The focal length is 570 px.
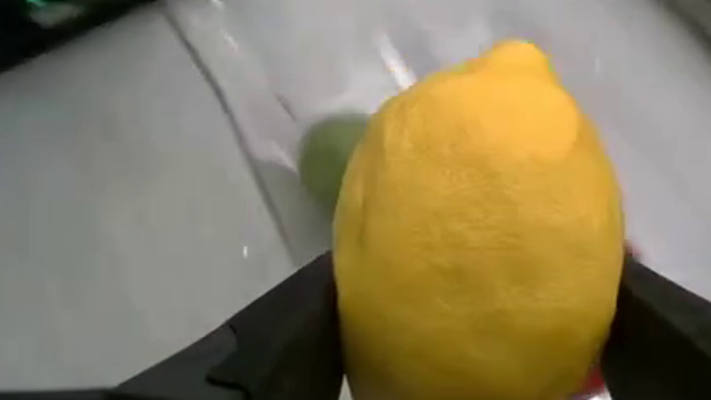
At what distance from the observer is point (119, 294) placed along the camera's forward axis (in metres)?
0.303

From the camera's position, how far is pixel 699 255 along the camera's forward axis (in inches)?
9.32

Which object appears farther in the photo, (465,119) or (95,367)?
(95,367)

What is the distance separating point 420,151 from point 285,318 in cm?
3.0

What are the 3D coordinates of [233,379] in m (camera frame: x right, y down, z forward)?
(-0.013, 0.019, 0.063)

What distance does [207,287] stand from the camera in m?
0.292

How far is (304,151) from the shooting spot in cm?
26.4

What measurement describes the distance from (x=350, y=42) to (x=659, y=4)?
0.178 m

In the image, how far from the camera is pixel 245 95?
340 mm

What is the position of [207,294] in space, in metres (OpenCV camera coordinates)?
(-0.072, 0.046, 0.291)

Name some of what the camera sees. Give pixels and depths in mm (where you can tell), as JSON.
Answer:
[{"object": "glossy yellow lemon", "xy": [479, 268], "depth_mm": 79}, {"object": "clear basket", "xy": [269, 20]}]

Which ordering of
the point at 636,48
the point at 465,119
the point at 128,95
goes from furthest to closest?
the point at 128,95 > the point at 636,48 > the point at 465,119

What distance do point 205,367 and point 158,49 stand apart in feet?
1.138

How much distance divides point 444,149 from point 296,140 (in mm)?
242

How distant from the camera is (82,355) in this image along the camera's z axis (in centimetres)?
29.3

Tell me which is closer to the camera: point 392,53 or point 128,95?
point 392,53

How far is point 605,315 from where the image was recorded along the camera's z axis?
0.267 ft

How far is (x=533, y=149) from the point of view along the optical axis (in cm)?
7.9
